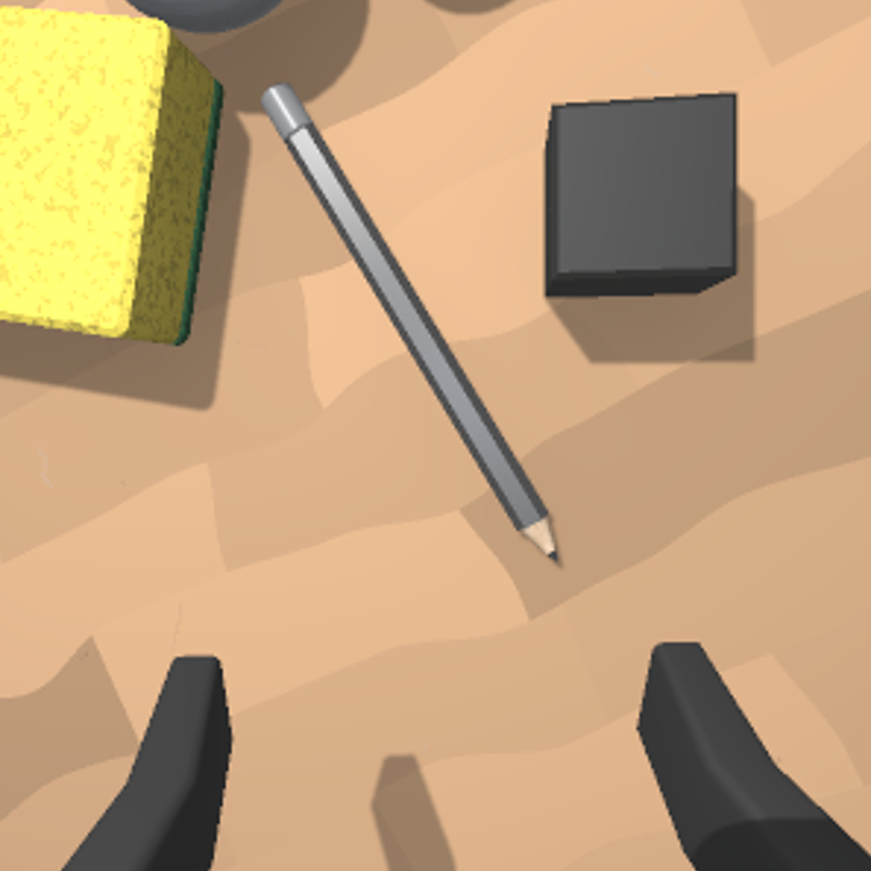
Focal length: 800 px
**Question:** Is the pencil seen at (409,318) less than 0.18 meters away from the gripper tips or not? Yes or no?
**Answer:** yes

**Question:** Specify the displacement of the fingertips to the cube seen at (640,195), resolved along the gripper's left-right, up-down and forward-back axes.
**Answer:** 0.045 meters to the right, 0.067 meters up, 0.069 meters forward

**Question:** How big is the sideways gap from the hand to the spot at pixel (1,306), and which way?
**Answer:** 0.096 meters to the left

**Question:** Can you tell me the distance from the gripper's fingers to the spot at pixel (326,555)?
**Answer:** 0.083 meters

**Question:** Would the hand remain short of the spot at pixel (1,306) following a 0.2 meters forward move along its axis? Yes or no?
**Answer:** no

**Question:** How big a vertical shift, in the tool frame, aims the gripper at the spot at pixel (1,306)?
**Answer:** 0.039 meters up

